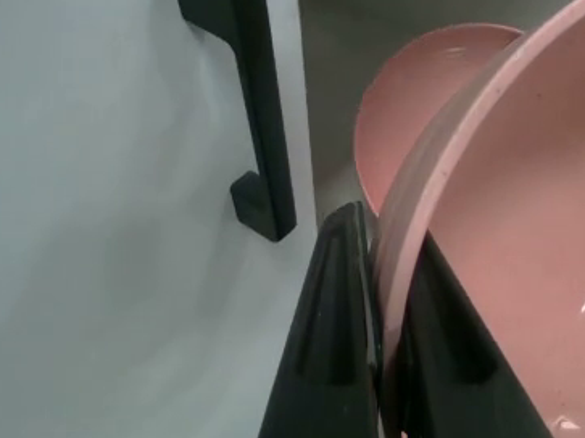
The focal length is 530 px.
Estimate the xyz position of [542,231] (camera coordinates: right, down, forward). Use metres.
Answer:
(0.070, 0.003, 0.142)

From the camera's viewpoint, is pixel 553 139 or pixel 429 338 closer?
pixel 429 338

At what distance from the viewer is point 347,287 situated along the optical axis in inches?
3.57

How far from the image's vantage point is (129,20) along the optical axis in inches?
4.97

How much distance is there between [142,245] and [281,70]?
7.3 cm

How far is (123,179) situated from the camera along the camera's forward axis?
0.490 feet

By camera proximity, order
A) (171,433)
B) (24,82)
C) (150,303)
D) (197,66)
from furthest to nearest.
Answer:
(171,433), (150,303), (197,66), (24,82)

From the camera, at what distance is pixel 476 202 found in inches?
5.21

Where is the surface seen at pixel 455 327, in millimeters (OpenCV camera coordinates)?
(26, 17, 81)

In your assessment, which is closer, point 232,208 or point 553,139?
point 553,139

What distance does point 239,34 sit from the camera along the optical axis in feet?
0.431

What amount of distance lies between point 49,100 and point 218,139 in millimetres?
58

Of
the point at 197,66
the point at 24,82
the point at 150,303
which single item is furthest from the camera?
the point at 150,303

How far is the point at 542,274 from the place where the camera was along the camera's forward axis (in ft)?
0.474

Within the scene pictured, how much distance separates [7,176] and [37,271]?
31 millimetres

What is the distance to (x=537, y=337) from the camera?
0.480ft

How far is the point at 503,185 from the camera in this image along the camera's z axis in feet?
0.438

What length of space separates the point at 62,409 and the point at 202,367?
0.073m

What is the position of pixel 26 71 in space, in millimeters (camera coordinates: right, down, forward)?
(-55, -30, 114)

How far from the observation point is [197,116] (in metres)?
0.159

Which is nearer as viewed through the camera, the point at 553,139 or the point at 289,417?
the point at 289,417

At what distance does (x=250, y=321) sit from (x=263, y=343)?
0.034 meters

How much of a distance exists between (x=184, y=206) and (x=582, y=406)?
0.452 ft
